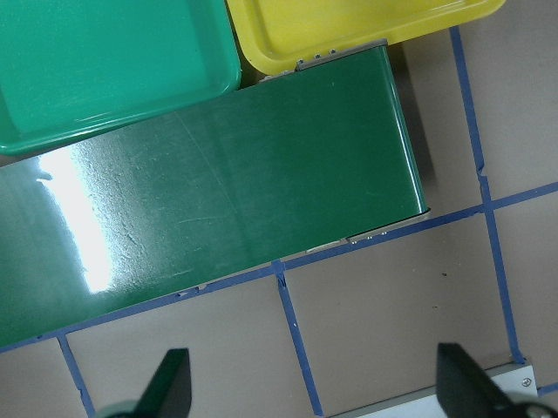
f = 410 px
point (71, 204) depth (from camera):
34.6 cm
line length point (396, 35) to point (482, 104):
12.3 cm
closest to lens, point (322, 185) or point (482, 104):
Point (322, 185)
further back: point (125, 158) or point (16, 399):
Point (16, 399)
